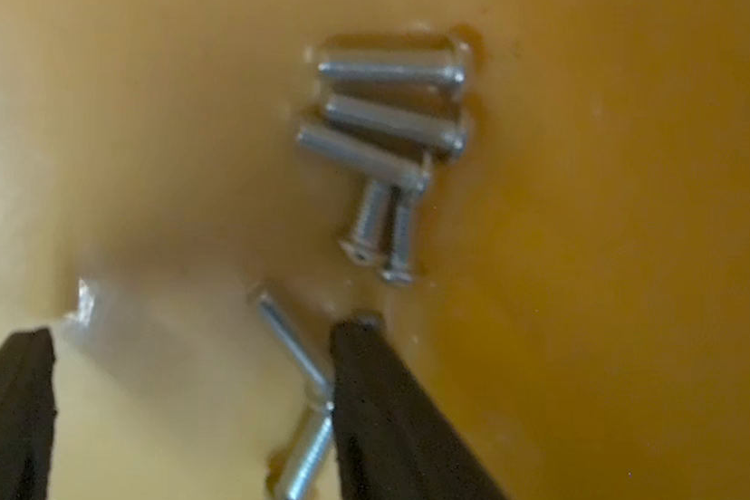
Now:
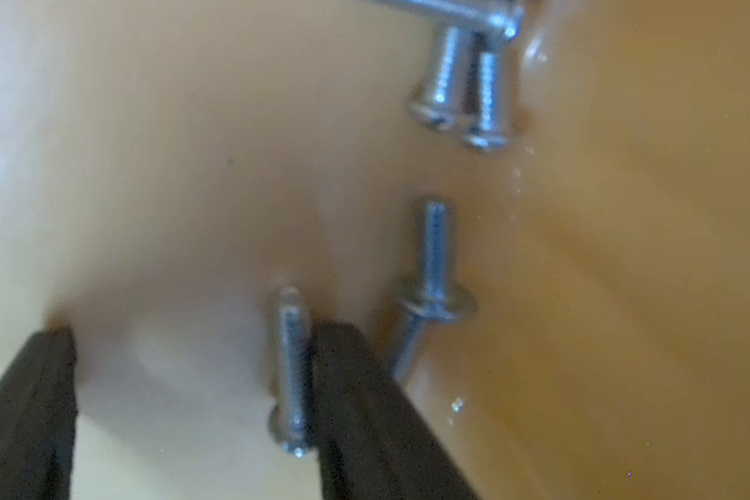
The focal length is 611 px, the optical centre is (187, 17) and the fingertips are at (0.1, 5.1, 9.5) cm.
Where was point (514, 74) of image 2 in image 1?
[422, 225]
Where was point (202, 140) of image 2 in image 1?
[166, 254]
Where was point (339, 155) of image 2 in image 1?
[275, 274]
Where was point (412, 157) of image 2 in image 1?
[336, 282]
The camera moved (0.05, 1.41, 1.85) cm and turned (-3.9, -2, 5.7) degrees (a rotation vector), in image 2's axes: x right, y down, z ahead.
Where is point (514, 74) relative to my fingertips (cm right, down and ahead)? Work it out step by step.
In image 1: (422, 225)
Lens distortion: small, but non-square pixels can throw off triangulation
Depth ≈ 9.0 cm
Right of the camera = (x − centre x) × depth / focal length = (514 − 187) × 9.0 / 611 = 4.8 cm
Down from the camera = (y − centre y) × depth / focal length = (74 − 17) × 9.0 / 611 = 0.8 cm
Offset = (right, down, depth) − fingertips = (4.8, 0.8, 9.0) − (0.1, 5.1, 9.5) = (4.7, -4.3, -0.5) cm
Between the fingers? no
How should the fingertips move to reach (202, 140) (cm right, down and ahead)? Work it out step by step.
In image 1: (166, 254)
Lens distortion: small, but non-square pixels can throw off triangulation
Depth ≈ 9.1 cm
Right of the camera = (x − centre x) × depth / focal length = (202 − 187) × 9.1 / 611 = 0.2 cm
Down from the camera = (y − centre y) × depth / focal length = (140 − 17) × 9.1 / 611 = 1.8 cm
Offset = (right, down, depth) − fingertips = (0.2, 1.8, 9.1) − (0.1, 5.1, 9.5) = (0.1, -3.3, -0.4) cm
Between the fingers? no
